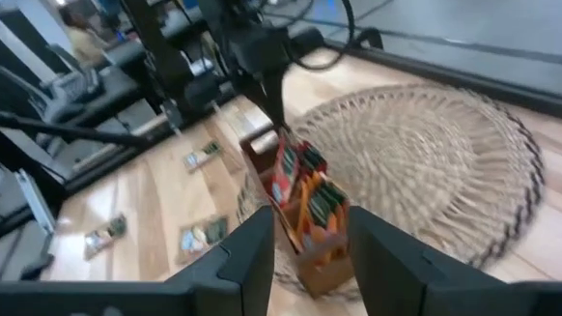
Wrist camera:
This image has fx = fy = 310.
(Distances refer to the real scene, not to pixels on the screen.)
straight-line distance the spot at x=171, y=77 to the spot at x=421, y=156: 53.4 cm.
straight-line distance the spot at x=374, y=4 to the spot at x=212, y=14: 369.9 cm.
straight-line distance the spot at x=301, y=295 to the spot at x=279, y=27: 27.9 cm.
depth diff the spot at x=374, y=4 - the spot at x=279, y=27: 319.2 cm.
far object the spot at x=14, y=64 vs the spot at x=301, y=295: The spot at x=14, y=64.
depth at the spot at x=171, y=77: 68.1 cm.
